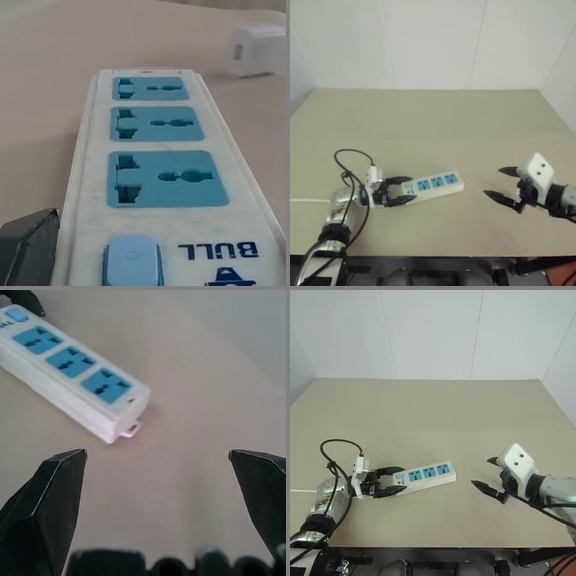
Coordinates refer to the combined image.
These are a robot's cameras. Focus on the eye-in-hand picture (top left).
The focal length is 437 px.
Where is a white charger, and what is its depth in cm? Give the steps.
Pixel: (260, 46)
Edges: (256, 24), (256, 75)
Size in the image = 75 − 24 = 51 px
True size ≈ 3.8 cm
Distance = focal length × true size ÷ size in the image = 437 × 3.8 ÷ 51 = 32.6 cm
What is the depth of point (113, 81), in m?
0.215
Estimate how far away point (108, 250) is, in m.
0.097
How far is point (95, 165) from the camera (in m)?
0.144
